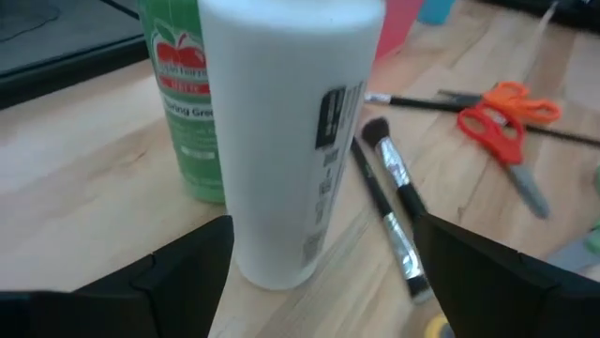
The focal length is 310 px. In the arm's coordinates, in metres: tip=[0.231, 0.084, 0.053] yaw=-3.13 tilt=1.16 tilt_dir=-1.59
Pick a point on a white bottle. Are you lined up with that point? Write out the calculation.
White bottle: at (285, 131)
Where the gripper would land if lowered straight down: (311, 304)
Error right in the image ≈ -0.018 m
Error up in the image ≈ 0.003 m
Image right, in the arm's axes = (cos(yaw), sin(yaw)) = (cos(-3.13), sin(-3.13)) = (-1.000, -0.012)
Image up, in the arm's axes = (-sin(yaw), cos(yaw)) = (0.012, -1.000)
Move = error right × image right + error up × image up = -0.018 × (-1.000, -0.012) + 0.003 × (0.012, -1.000) = (0.018, -0.003) m
New position = tip + move = (0.231, 0.084) + (0.018, -0.003) = (0.249, 0.081) m
Distance to move = √(0.018² + (-0.003)²) = 0.018 m
Lined up (within 0.02 m)? 0.018 < 0.02, so yes
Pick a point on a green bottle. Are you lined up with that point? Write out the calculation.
Green bottle: at (183, 99)
Where the gripper would land if lowered straight down: (311, 304)
Error right in the image ≈ -0.066 m
Error up in the image ≈ 0.059 m
Image right, in the arm's axes = (cos(yaw), sin(yaw)) = (cos(-3.13), sin(-3.13)) = (-1.000, -0.012)
Image up, in the arm's axes = (-sin(yaw), cos(yaw)) = (0.012, -1.000)
Move = error right × image right + error up × image up = -0.066 × (-1.000, -0.012) + 0.059 × (0.012, -1.000) = (0.067, -0.058) m
New position = tip + move = (0.231, 0.084) + (0.067, -0.058) = (0.298, 0.026) m
Distance to move = √(0.067² + (-0.058)²) = 0.089 m
Lined up (within 0.02 m)? 0.089 ≥ 0.02, so no
